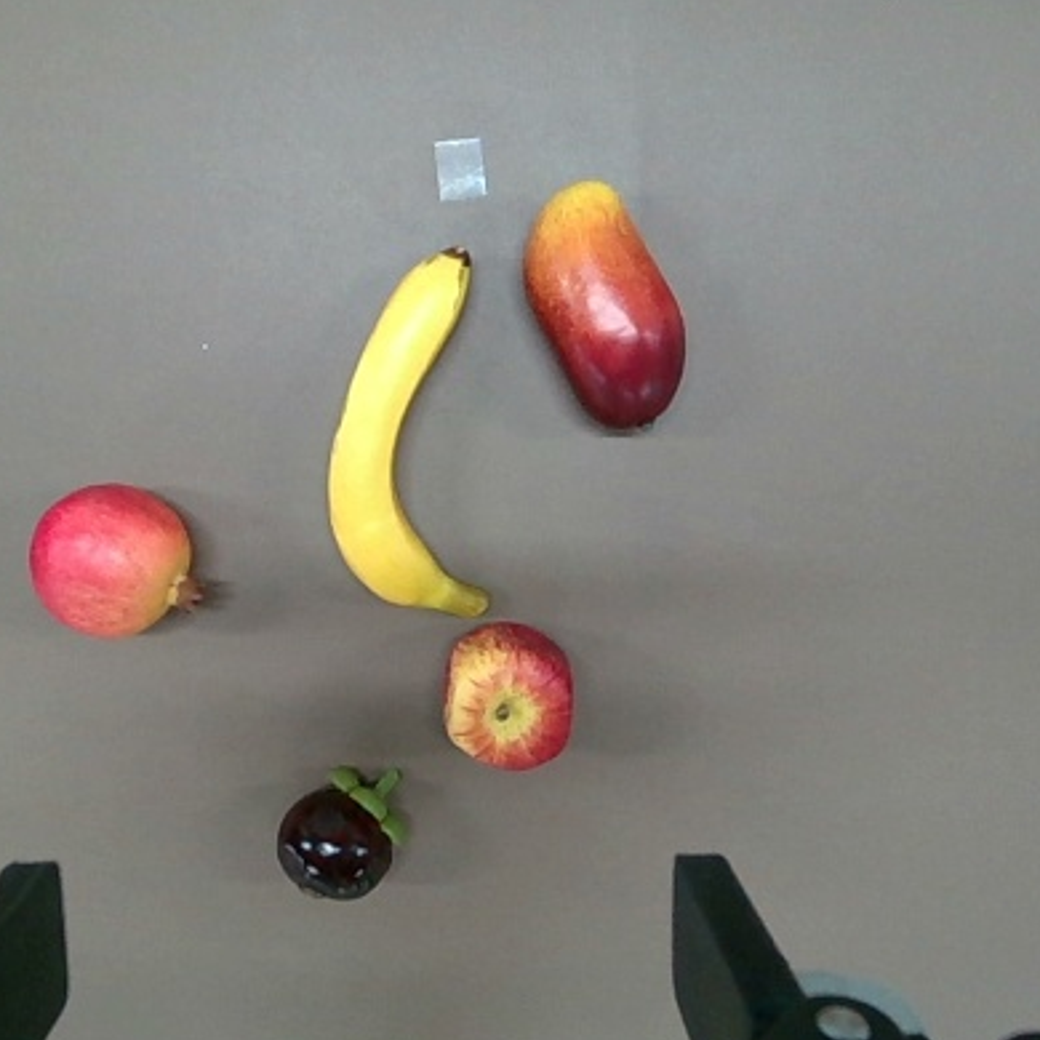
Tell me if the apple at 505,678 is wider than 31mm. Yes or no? Yes.
